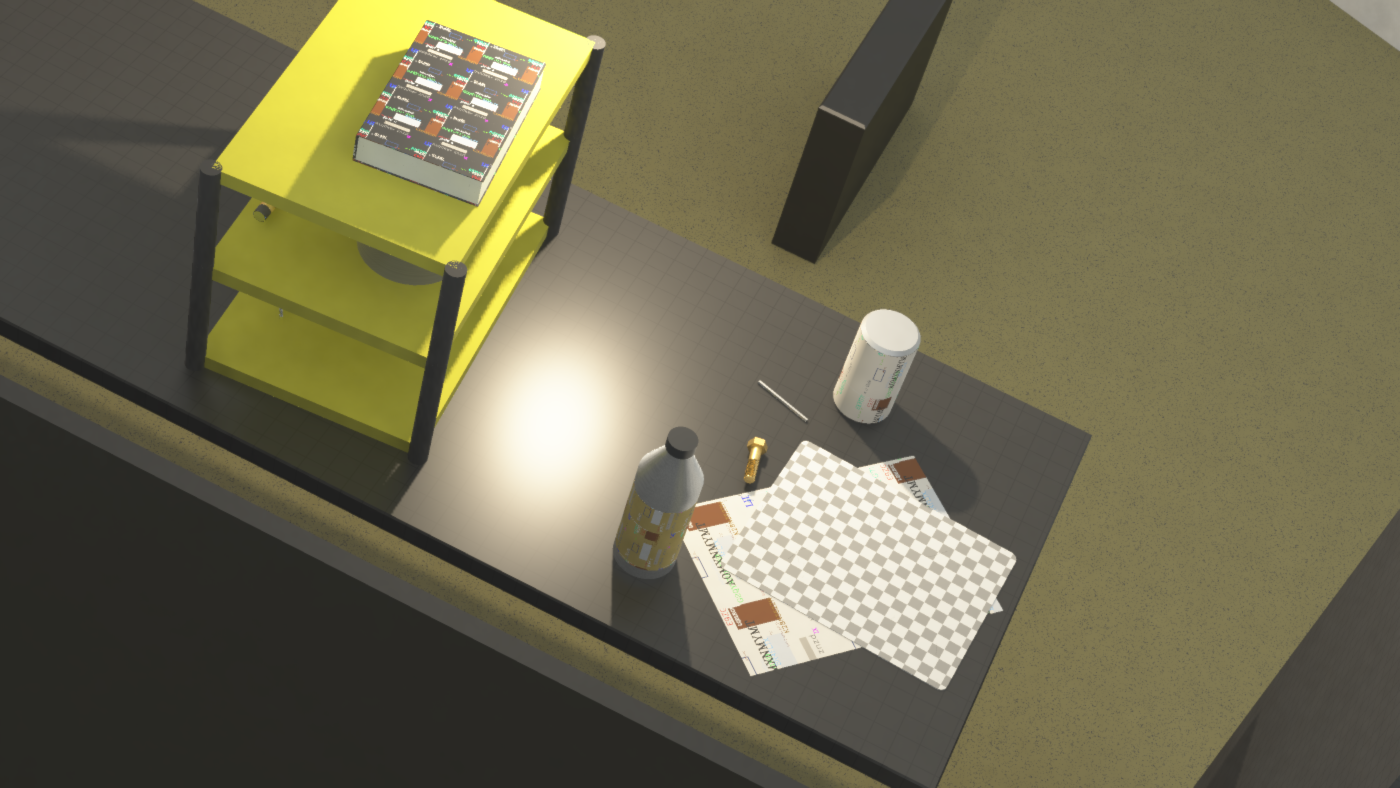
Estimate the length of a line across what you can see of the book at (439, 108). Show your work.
Real size ≈ 13.4 cm
Opposite edges: (385, 88), (515, 136)
Apparent size = √((515 - 385)² + (136 - 88)²) = 139 px
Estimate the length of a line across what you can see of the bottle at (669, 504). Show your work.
Real size ≈ 6.3 cm
Opposite edges: (630, 491), (692, 512)
Apparent size = √((692 - 630)² + (512 - 491)²) = 65 px
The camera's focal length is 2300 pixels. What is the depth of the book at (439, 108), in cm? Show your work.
Distance = focal length × real size / apparent size = 2300 × 13.4 / 139 = 221.7 cm
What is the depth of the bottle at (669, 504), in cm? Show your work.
Distance = focal length × real size / apparent size = 2300 × 6.3 / 65 = 222.9 cm
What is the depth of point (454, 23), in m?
2.36
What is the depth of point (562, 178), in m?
2.53
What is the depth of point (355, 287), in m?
2.28
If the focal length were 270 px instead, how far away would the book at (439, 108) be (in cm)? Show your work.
Distance = focal length × real size / apparent size = 270 × 13.4 / 139 = 26.0 cm
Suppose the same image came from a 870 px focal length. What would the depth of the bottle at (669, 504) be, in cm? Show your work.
Distance = focal length × real size / apparent size = 870 × 6.3 / 65 = 84.3 cm
